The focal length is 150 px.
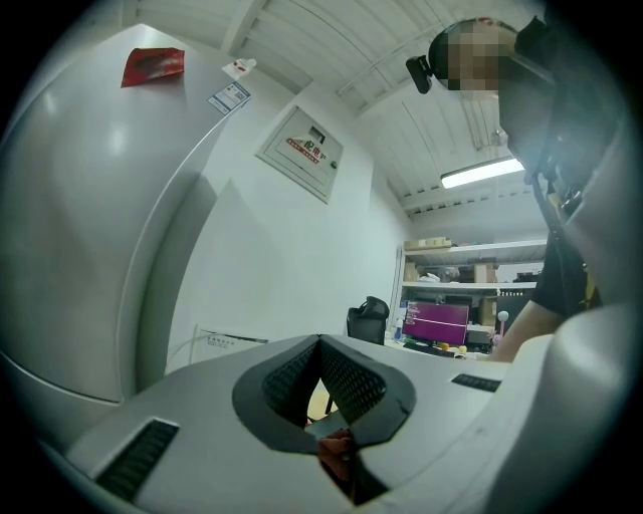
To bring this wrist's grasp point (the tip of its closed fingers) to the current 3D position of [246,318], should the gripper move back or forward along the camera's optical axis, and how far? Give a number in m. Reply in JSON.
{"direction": "forward", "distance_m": 0.458}

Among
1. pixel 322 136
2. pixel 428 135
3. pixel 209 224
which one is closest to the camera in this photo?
pixel 209 224

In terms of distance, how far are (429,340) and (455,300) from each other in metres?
1.06

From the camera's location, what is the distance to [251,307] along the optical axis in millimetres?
585

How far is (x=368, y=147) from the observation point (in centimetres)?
129.2

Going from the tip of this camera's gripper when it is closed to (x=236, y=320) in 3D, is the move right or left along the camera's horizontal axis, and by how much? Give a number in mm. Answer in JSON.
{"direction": "left", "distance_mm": 349}

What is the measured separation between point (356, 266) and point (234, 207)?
810mm

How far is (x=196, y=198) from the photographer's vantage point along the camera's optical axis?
0.61 metres

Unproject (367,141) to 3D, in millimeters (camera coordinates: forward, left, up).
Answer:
(1301, -477, 1202)

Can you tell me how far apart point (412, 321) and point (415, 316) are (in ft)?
0.20

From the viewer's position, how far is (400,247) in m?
2.03

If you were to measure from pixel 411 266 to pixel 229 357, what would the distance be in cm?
215.1

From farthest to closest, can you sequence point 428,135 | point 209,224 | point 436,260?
1. point 436,260
2. point 428,135
3. point 209,224

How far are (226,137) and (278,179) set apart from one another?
19.95 inches

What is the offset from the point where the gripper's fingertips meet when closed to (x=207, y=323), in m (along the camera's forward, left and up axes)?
(0.358, 0.437, -0.199)

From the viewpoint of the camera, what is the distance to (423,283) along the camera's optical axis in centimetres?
165.4

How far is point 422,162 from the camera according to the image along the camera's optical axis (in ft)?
5.21

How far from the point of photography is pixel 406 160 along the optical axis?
5.401 feet

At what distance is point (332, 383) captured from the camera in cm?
8.2

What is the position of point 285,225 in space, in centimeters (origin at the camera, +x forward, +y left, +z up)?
(70.8, 16.8, 15.4)

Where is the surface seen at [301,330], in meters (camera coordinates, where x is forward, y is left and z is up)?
(0.733, 0.098, -0.380)

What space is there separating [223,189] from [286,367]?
687 mm

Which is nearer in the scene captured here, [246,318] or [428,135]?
[246,318]

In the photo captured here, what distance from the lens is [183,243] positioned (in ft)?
1.88

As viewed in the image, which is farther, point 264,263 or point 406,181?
point 406,181

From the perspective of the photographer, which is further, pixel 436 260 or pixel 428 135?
pixel 436 260

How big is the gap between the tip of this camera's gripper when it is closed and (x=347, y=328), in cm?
95.0
